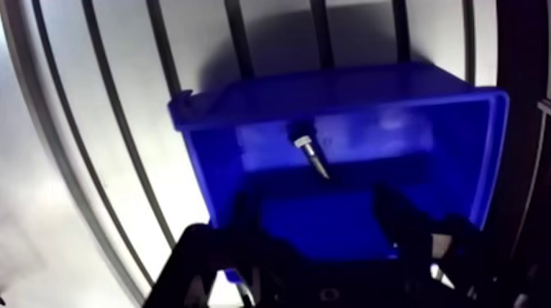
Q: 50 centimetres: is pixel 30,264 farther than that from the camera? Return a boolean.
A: false
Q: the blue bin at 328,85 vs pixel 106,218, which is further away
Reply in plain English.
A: I'd go with pixel 106,218.
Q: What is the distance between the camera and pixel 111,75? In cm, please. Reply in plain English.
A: Somewhere near 20.4 centimetres.
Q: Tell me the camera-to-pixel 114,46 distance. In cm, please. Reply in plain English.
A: Approximately 18.8 centimetres.
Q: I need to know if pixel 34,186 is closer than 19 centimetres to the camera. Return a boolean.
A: false
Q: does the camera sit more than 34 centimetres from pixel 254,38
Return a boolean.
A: false
